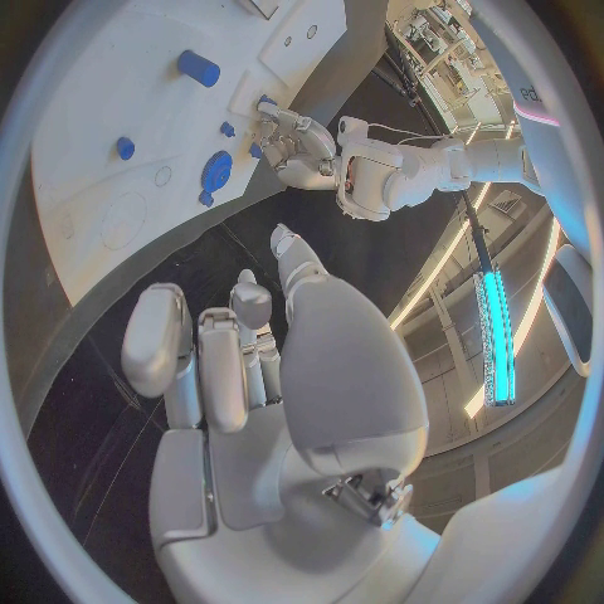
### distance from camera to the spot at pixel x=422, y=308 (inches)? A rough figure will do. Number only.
97

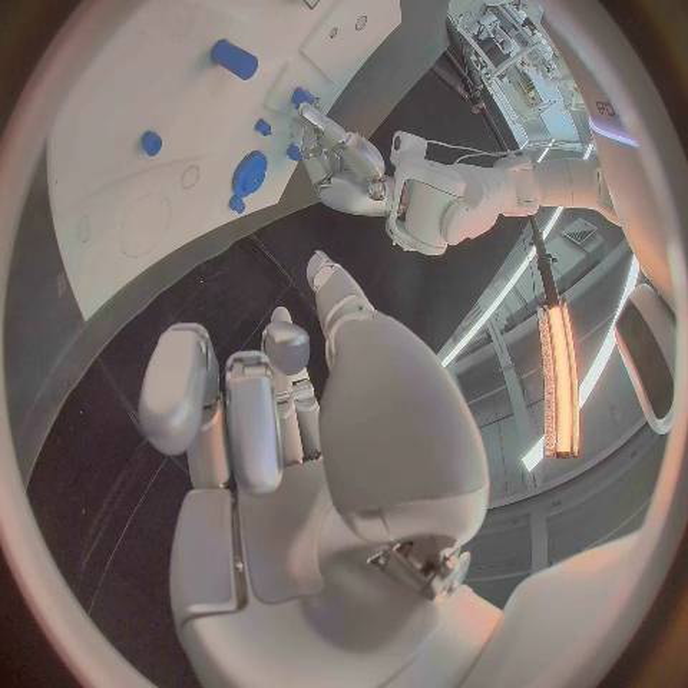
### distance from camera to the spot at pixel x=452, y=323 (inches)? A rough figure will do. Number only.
48

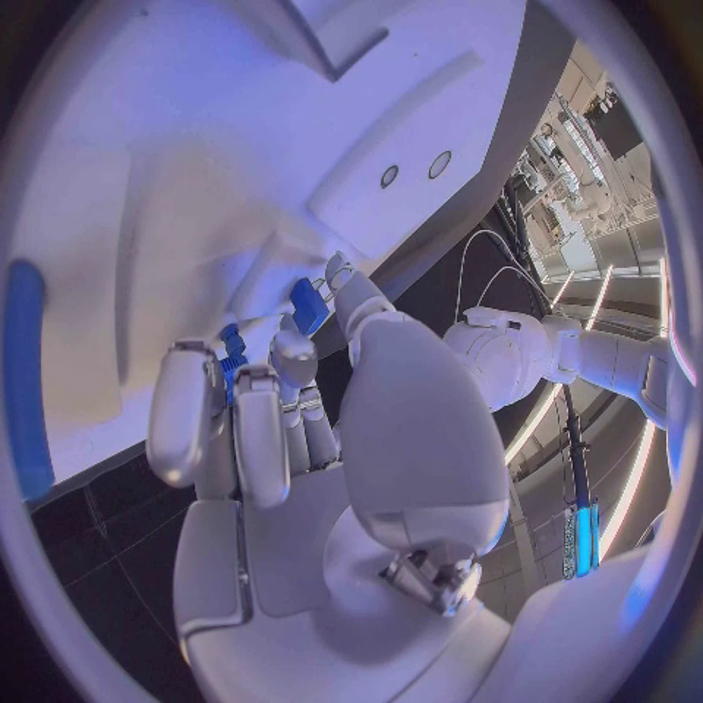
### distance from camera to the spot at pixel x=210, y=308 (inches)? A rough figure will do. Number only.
4

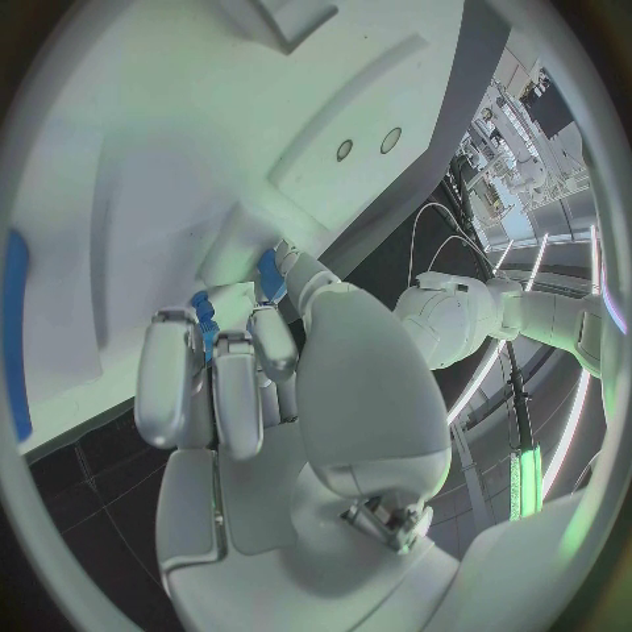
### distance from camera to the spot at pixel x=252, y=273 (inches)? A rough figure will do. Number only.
5

